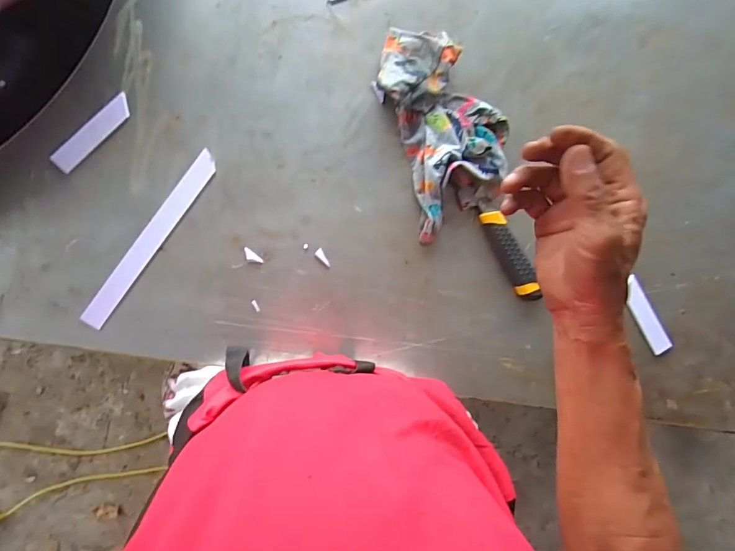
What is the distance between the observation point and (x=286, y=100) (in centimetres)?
56.7

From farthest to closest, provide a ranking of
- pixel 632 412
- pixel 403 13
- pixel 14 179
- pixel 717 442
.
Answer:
pixel 717 442, pixel 403 13, pixel 14 179, pixel 632 412

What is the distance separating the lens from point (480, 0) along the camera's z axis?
0.60 m

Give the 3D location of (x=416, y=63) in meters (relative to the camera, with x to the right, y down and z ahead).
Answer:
(0.065, -0.277, 0.567)

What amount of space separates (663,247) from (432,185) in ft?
1.17

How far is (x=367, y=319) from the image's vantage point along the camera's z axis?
577 mm

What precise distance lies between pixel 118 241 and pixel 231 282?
0.14 meters

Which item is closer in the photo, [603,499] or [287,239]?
[603,499]

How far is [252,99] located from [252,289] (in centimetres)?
24.5

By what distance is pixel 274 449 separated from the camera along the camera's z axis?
0.29m

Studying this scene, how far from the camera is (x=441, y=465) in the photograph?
0.32 m

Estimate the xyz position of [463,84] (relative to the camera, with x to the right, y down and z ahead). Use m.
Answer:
(0.131, -0.262, 0.593)

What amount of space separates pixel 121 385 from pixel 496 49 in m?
1.29

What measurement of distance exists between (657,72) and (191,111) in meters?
0.66

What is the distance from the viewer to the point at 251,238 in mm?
555

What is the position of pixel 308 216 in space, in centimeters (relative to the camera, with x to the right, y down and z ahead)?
(-7.7, -7.7, 56.6)

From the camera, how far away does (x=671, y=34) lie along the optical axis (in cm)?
63.6

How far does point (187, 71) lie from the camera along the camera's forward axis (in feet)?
1.81

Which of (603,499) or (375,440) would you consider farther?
(603,499)

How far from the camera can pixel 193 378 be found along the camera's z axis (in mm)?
546

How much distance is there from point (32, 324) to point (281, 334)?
0.972ft

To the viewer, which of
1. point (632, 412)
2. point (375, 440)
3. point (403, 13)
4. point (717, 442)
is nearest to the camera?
point (375, 440)

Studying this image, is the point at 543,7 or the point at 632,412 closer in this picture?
the point at 632,412
